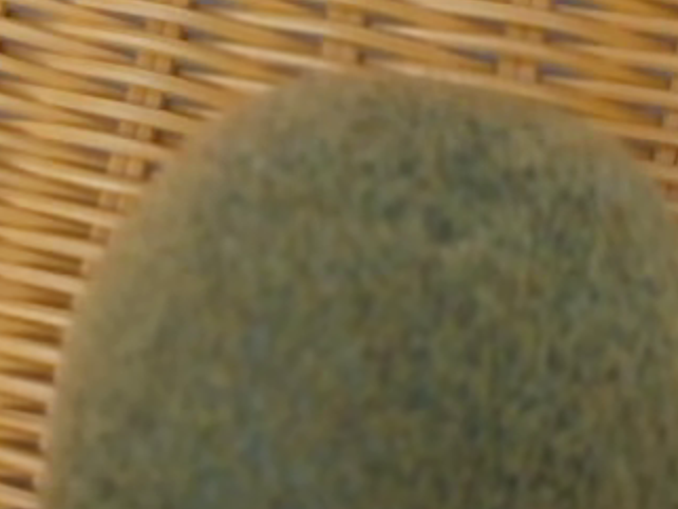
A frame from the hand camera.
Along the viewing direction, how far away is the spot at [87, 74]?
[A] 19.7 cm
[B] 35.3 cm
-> [A]
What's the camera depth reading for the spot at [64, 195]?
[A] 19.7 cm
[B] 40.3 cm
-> [A]
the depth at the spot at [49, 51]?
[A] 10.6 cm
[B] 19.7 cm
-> [B]
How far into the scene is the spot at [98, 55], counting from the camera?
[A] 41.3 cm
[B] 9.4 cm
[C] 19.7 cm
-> [C]
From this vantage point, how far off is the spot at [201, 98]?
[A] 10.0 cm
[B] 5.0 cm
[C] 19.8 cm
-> [C]
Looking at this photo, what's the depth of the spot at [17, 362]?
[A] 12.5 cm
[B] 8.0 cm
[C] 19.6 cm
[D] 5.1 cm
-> [C]
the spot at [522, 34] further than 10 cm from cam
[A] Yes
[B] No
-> [A]
